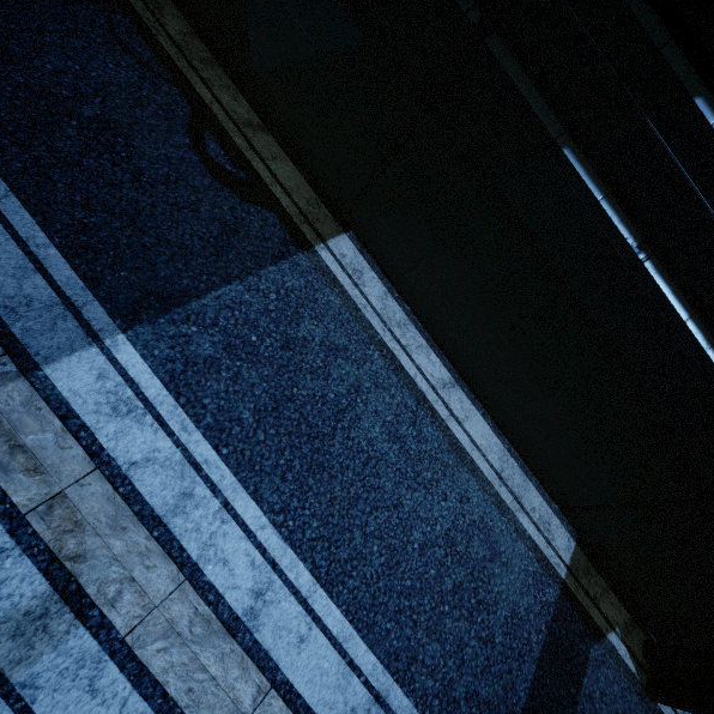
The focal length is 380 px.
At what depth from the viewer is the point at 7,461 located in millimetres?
3161

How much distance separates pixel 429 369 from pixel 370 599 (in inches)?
125

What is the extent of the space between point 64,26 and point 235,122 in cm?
214

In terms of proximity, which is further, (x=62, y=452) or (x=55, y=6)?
(x=55, y=6)

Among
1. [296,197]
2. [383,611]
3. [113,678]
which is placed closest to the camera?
[113,678]

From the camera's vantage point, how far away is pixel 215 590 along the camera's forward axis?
142 inches

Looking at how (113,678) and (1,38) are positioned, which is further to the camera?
(1,38)

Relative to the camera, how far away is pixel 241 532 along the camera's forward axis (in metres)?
3.84

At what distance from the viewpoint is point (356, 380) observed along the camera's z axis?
17.0 ft

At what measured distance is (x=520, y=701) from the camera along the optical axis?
4738 millimetres

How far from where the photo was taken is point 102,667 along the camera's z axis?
10.0ft

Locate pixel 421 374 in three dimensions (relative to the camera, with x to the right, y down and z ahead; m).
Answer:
(0.99, 0.26, 5.84)

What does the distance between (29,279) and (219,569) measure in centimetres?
326

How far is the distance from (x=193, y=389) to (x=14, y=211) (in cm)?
242

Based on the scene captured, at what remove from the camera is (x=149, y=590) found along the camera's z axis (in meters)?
3.32

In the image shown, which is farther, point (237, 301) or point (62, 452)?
point (237, 301)

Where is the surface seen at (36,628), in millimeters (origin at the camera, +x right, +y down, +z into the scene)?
(-2371, 2008, 2939)

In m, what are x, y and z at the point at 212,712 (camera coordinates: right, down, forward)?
(-1.19, 2.94, 3.25)

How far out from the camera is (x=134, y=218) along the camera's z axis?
174 inches

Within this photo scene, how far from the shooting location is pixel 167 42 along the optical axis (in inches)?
221

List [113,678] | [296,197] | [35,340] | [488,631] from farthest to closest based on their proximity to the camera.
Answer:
[296,197]
[488,631]
[35,340]
[113,678]

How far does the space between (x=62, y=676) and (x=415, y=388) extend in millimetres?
4510

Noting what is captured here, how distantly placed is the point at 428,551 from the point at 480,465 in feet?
5.27
